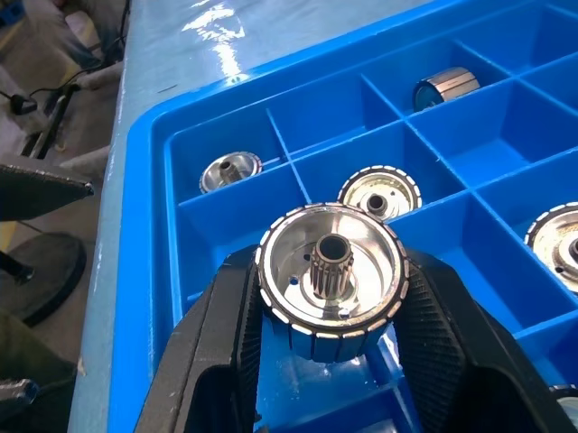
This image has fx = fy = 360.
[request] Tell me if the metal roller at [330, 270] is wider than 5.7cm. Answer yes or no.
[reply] no
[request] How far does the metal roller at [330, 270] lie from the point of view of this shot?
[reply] 7.9cm
